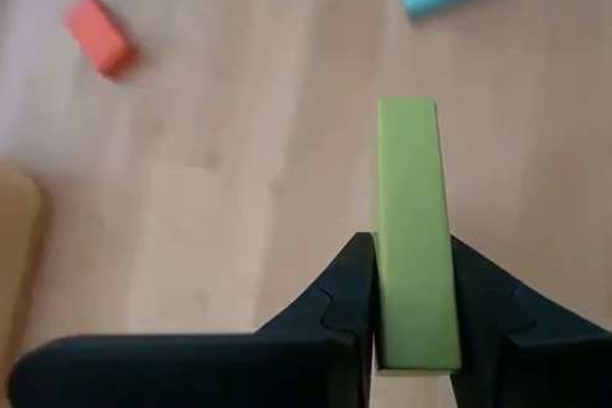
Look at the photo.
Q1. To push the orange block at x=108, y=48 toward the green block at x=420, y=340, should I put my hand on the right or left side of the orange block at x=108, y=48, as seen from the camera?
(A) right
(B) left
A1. B

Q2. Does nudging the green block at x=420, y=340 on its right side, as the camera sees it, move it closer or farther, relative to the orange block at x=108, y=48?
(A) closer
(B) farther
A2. A

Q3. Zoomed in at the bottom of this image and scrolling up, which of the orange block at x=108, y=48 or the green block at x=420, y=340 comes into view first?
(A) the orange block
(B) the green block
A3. B

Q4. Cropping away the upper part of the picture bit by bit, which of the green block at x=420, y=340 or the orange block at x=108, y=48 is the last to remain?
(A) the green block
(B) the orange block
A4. A

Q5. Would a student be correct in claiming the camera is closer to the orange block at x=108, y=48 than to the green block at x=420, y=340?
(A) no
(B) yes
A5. A

